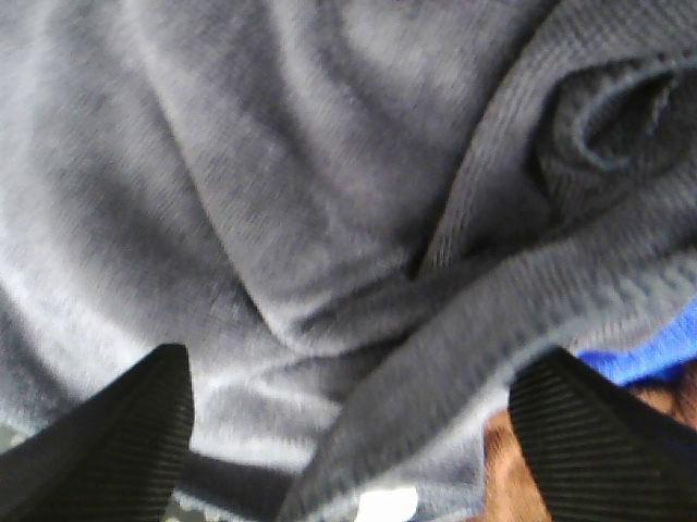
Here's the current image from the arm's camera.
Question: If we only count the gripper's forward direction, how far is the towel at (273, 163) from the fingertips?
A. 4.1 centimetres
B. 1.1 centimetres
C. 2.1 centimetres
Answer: C

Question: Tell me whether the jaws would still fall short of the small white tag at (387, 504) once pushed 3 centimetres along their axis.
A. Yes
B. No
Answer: B

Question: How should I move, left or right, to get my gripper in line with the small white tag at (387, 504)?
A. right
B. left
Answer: A

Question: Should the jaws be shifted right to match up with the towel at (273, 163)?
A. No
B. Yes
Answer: A

